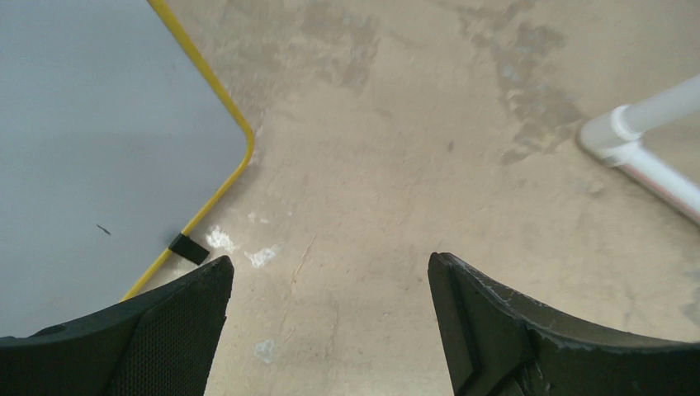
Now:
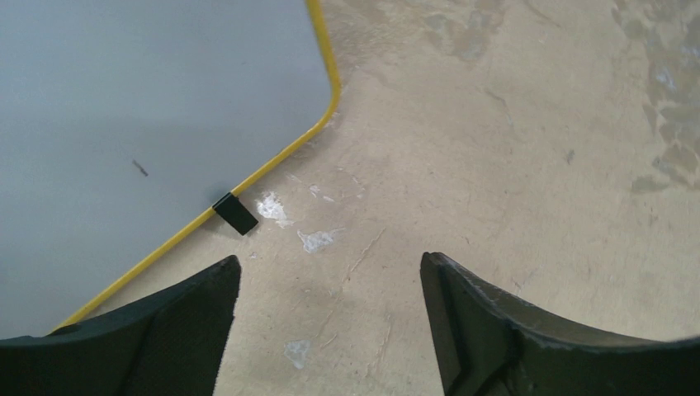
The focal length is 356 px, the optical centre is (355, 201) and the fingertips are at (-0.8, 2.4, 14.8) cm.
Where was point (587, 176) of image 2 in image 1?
[466, 159]
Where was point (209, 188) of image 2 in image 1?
[162, 233]
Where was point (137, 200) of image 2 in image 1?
[105, 255]
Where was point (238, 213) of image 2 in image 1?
[191, 249]
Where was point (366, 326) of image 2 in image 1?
[317, 315]
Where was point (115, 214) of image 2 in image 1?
[89, 269]
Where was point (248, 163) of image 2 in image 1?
[191, 207]
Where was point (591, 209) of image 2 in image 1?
[474, 184]
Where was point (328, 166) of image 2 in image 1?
[259, 195]
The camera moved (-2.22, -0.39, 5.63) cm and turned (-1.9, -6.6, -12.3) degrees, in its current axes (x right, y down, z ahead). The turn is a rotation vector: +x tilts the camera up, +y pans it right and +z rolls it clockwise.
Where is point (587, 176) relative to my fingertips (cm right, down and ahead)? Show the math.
In image 1: (466, 159)
Lens distortion: small
Corrected for the turn = (466, 159) rotated by (1.9, 6.6, 12.3) degrees = (521, 175)
Disparity in x = 521 - 587 = -66 px
Pixels from centre = 521 - 355 = 166 px
Depth = (focal length × move right - pixels from centre × move ahead) / disparity = (356 × (-2.22) - 166 × 5.63) / (-66) = (-790.32 - 934.58) / (-66) = -1724.9 / (-66) = 26.1 cm
Right of the camera ≈ 17.2 cm
Down from the camera ≈ -1.9 cm
Offset = (right, down, depth) - fingertips = (17.2, -1.9, 26.1) - (-0.8, 2.4, 14.8) = (18.0, -4.3, 11.3) cm
Between the fingers? no
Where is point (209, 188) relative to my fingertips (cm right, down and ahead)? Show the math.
In image 1: (162, 233)
Lens distortion: small
Corrected for the turn = (162, 233) rotated by (1.9, 6.6, 12.3) degrees = (211, 184)
Disparity in y = 184 - 188 = -4 px, too small to triangulate
Depth by eye ≈ 18.6 cm
Right of the camera = (x - centre x) × depth / focal length = (209 - 355) × 18.6 / 356 = -7.6 cm
Down from the camera = (y - centre y) × depth / focal length = (188 - 201) × 18.6 / 356 = -0.7 cm
Offset = (right, down, depth) - fingertips = (-7.6, -0.7, 18.6) - (-0.8, 2.4, 14.8) = (-6.8, -3.1, 3.8) cm
Between the fingers? no
